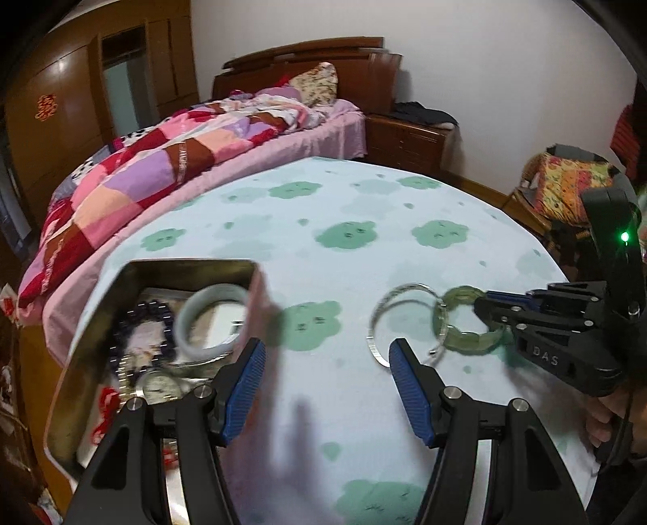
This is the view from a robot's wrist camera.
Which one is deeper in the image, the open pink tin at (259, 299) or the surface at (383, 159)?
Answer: The surface at (383, 159).
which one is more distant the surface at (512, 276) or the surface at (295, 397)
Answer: The surface at (512, 276).
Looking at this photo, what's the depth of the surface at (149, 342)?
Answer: 172 millimeters.
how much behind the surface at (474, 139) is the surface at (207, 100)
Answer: 937 millimeters.
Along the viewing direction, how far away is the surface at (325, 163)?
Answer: 378 millimeters.
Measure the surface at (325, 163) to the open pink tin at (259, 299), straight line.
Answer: 297 millimeters.
